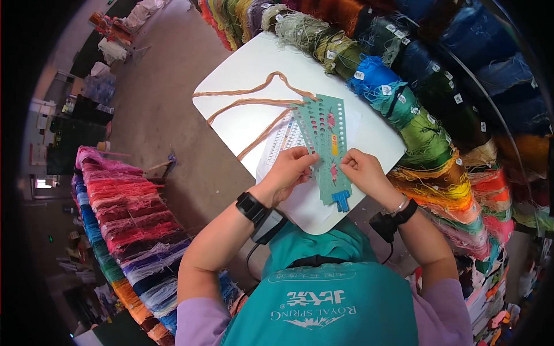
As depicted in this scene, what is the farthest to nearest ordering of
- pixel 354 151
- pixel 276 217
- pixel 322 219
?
pixel 322 219 > pixel 354 151 > pixel 276 217

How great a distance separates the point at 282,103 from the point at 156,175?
1.90 metres

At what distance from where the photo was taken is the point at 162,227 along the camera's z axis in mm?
838

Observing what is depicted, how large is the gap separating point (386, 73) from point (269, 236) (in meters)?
0.42

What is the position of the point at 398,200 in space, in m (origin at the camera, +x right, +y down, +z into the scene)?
(0.214, 0.047, 0.307)

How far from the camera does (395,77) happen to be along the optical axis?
0.31 m

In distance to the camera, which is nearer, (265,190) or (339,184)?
(265,190)

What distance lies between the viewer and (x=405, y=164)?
42.4cm

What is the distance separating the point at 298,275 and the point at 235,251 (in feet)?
0.40

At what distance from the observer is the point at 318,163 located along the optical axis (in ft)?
1.29

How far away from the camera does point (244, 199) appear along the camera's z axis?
30.3 centimetres

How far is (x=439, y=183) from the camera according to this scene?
338mm

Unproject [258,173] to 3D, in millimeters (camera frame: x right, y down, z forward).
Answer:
(-80, -11, 434)

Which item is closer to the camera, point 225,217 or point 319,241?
point 225,217

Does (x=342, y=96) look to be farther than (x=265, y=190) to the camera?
Yes

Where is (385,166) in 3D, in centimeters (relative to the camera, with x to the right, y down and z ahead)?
(24.5, -2.8, 41.9)

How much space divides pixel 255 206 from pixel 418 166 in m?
0.40

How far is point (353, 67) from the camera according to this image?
1.100 feet

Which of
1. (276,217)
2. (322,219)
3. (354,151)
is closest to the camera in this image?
(276,217)

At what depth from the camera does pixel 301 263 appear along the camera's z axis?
0.34 metres

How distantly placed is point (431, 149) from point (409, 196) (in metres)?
0.28

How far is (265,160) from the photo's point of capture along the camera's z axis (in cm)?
43.6

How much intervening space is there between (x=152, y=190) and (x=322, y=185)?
118.7 cm
